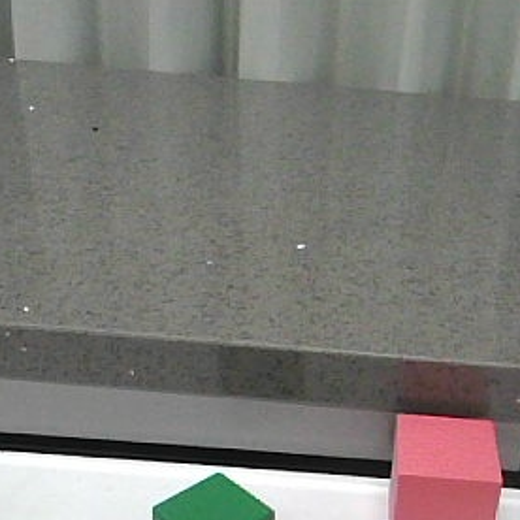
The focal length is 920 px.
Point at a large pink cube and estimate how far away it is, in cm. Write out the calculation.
Pixel: (445, 488)
Opposite edges: (390, 483), (499, 492)
Size in the image = sqrt((499 - 390)**2 + (492 - 483)**2) = 109 px
Physical size ~ 6.1 cm
Depth = focal length * physical size / size in the image = 920 * 6.1 / 109 = 51.5 cm
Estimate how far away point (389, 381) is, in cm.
57.1
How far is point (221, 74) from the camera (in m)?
1.154
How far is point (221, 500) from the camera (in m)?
0.503
